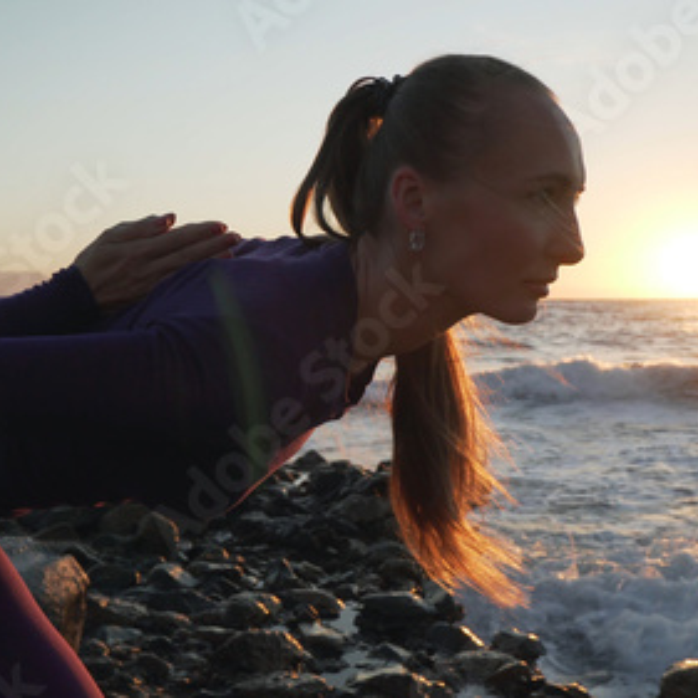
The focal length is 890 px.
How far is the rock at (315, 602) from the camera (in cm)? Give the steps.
Edges: (280, 592), (341, 611)
True size ≈ 36.3 cm
Size in the image = √((341 - 280)² + (611 - 592)²) = 64 px
Distance = focal length · true size / size in the image = 890 · 36.3 / 64 = 504.8 cm
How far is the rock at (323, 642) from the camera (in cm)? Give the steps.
Edges: (299, 628), (346, 650)
True size ≈ 26.0 cm
Size in the image = √((346 - 299)² + (650 - 628)²) = 52 px
Distance = focal length · true size / size in the image = 890 · 26.0 / 52 = 445.0 cm
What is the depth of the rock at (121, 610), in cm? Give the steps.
Edges: (86, 603), (148, 615)
True size ≈ 31.1 cm
Size in the image = √((148 - 86)² + (615 - 603)²) = 63 px
Distance = focal length · true size / size in the image = 890 · 31.1 / 63 = 439.3 cm
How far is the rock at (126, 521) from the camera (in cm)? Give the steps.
Edges: (103, 513), (148, 513)
True size ≈ 32.1 cm
Size in the image = 148 - 103 = 45 px
Distance = focal length · true size / size in the image = 890 · 32.1 / 45 = 634.9 cm
